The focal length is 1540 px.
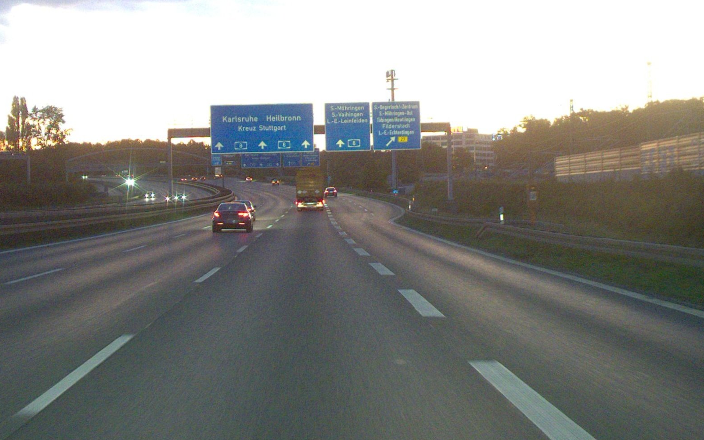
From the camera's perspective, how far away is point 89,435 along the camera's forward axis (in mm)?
9807

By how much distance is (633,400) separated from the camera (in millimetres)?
11813

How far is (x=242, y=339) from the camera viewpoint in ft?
54.5

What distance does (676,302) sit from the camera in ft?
75.3

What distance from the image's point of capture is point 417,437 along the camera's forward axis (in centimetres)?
991

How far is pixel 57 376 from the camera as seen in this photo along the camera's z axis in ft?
43.0

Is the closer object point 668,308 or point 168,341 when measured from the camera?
point 168,341

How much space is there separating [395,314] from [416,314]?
0.28 m

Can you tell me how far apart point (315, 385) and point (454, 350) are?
3274 mm

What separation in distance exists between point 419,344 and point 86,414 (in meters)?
6.01

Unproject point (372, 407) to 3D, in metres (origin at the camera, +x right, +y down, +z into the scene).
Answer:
(0.15, 1.40, 11.52)

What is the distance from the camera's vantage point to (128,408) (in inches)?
442

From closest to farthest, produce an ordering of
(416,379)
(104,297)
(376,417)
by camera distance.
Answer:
(376,417) → (416,379) → (104,297)

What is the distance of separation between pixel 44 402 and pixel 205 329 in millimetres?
6399

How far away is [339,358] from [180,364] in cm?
158

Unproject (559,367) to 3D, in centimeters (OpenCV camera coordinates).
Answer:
(189, 134, 1406)

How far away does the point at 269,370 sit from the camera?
45.1 feet

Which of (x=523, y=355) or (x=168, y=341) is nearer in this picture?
(x=523, y=355)

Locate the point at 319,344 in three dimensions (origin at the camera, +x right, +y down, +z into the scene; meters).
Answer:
(-0.33, 1.30, 16.10)

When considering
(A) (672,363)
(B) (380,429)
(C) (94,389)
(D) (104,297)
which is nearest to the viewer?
(B) (380,429)

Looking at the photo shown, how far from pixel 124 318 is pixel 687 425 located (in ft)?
33.6

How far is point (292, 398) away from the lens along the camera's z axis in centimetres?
1176

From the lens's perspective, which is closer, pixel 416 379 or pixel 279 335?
pixel 416 379
